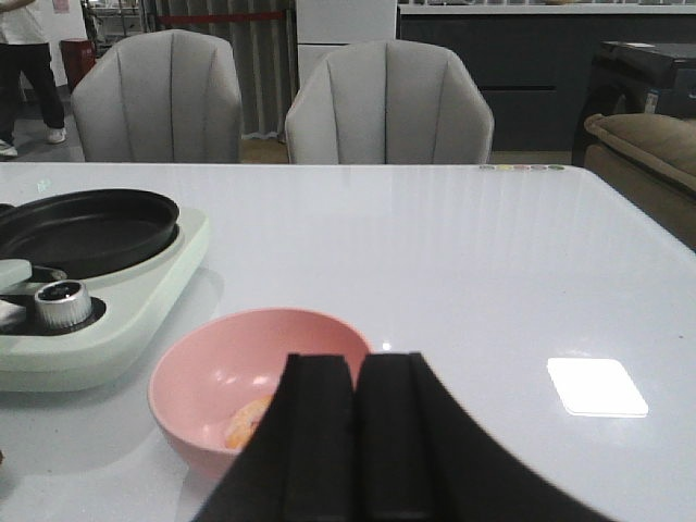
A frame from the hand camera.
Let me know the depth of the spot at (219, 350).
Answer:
That's 364 millimeters.
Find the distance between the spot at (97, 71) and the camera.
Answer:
That's 1527 millimeters.
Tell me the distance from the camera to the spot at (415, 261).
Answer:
586 millimeters, roughly.
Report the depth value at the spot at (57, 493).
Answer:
It's roughly 316 millimeters from the lens.
